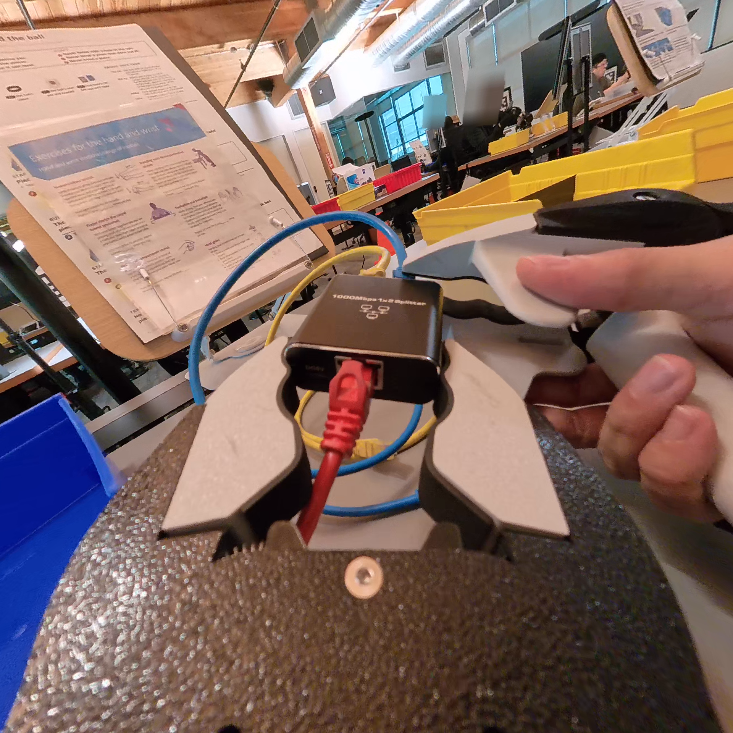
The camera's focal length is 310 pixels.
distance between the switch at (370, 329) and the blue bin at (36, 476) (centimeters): 39.7
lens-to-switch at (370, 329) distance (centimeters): 11.1
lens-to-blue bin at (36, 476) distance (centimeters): 30.2
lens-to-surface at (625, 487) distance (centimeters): 16.1
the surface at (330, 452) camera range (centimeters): 9.5
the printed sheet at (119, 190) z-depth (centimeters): 38.4
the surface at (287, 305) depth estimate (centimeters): 29.9
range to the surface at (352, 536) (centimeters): 19.0
